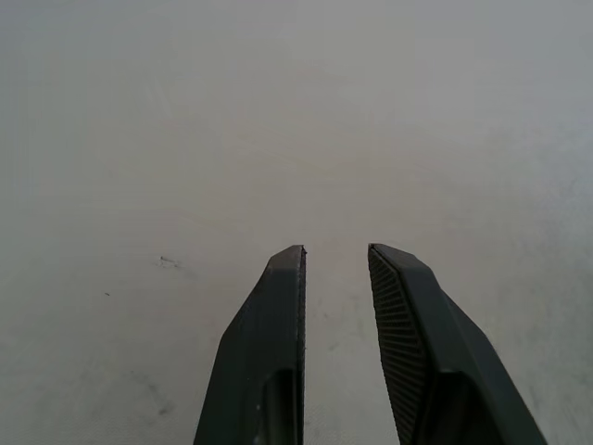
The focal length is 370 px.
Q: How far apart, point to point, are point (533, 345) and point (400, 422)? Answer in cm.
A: around 11.0 cm
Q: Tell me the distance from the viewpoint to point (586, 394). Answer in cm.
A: around 13.9 cm
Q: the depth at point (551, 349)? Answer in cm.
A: around 14.9 cm
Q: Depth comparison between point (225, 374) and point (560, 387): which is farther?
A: point (560, 387)
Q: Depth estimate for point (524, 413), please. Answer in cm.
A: around 5.6 cm
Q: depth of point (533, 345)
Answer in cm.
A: around 14.9 cm
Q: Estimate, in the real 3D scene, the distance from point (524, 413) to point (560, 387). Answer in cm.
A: around 11.3 cm
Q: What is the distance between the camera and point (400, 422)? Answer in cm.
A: around 7.2 cm
